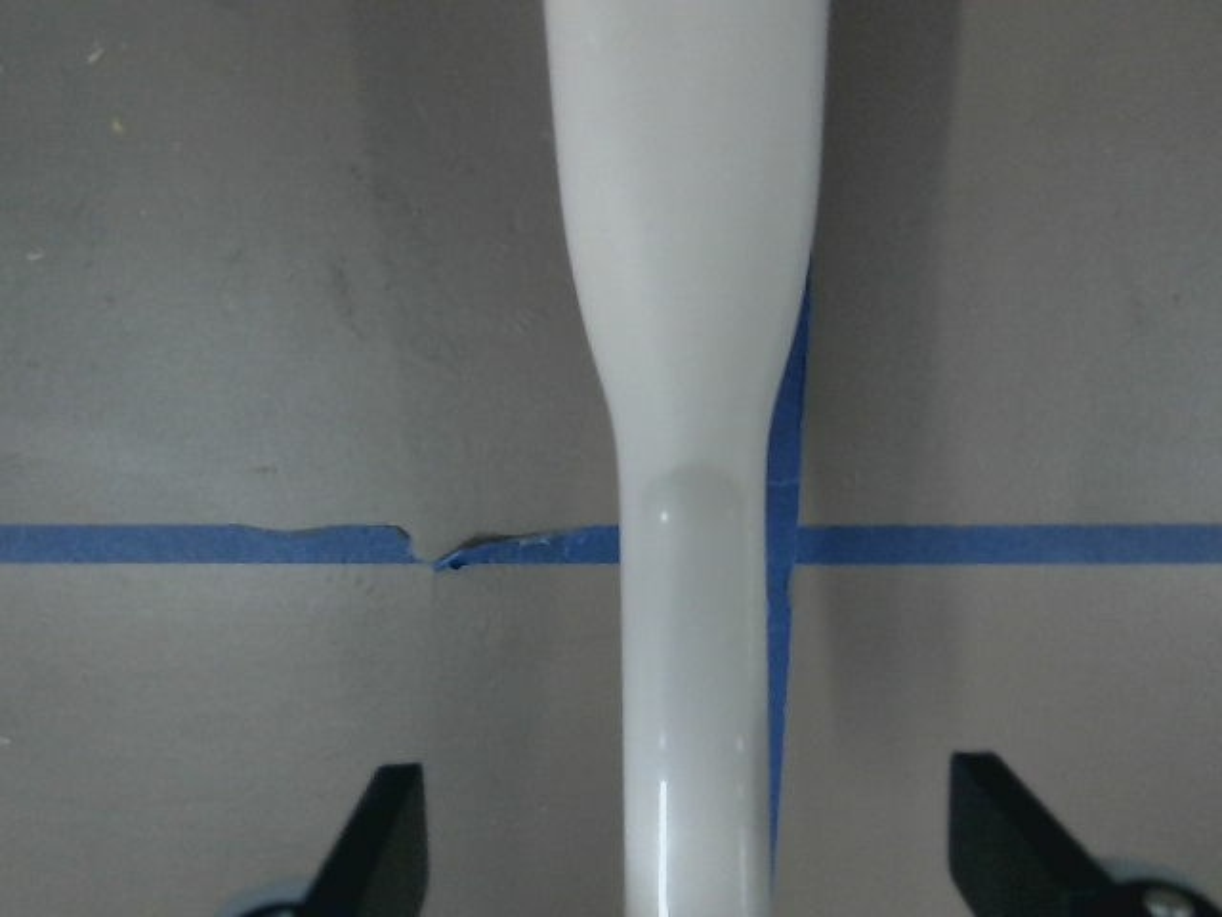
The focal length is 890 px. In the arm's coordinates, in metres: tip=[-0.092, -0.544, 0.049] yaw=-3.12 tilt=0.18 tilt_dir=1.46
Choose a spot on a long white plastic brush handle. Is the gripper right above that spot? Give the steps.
Long white plastic brush handle: at (690, 100)
Going straight down, the gripper lands at: (681, 780)
Offset right in the image ≈ 0.001 m
Offset up in the image ≈ 0.114 m
Image right, in the arm's axes = (cos(yaw), sin(yaw)) = (cos(-3.12), sin(-3.12)) = (-1.000, -0.022)
Image up, in the arm's axes = (-sin(yaw), cos(yaw)) = (0.022, -1.000)
Move = offset right × image right + offset up × image up = 0.001 × (-1.000, -0.022) + 0.114 × (0.022, -1.000) = (0.002, -0.114) m
New position = tip + move = (-0.092, -0.544) + (0.002, -0.114) = (-0.090, -0.658) m
Length of the move = √(0.002² + (-0.114)²) = 0.114 m
Lined up (within 0.02 m)? 0.114 ≥ 0.02, so no
